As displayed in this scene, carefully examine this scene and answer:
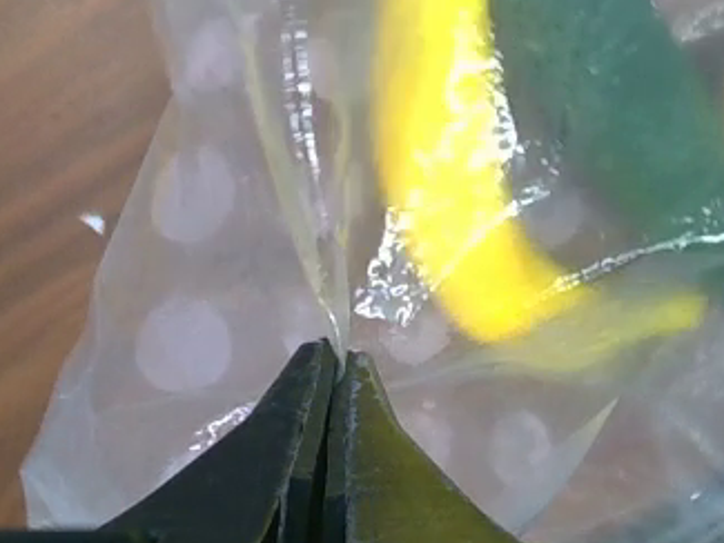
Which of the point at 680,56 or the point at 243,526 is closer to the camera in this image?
the point at 243,526

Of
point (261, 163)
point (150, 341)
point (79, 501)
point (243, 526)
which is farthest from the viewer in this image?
point (79, 501)

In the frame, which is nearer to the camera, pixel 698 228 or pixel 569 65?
pixel 569 65

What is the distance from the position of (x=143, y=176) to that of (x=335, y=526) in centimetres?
22.6

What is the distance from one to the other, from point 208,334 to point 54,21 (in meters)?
0.112

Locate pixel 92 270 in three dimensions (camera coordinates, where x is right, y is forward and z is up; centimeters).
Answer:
(-9.3, 30.1, 0.1)

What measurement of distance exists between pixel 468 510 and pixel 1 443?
0.949 ft

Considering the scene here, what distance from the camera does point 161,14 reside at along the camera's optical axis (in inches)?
10.51

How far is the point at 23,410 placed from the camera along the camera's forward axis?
32.3 centimetres

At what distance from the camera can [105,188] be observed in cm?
29.0

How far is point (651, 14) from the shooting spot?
255mm

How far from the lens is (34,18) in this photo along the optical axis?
0.877ft

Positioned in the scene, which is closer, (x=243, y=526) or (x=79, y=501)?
(x=243, y=526)

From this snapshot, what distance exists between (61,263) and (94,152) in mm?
43

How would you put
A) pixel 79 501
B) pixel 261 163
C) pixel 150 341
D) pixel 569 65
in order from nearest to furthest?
pixel 569 65 → pixel 261 163 → pixel 150 341 → pixel 79 501

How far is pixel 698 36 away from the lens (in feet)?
0.858

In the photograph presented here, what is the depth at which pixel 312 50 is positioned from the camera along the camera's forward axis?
10.20 inches

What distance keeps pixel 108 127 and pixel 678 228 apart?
0.618ft

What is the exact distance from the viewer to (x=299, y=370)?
5.08 inches

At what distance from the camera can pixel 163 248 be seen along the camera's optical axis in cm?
29.3

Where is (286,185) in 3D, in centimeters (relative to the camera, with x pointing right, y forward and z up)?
(-2.4, 27.4, 2.7)

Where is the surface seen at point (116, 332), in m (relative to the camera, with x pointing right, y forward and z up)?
(-0.085, 0.307, -0.021)

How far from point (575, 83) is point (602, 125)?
0.016 metres
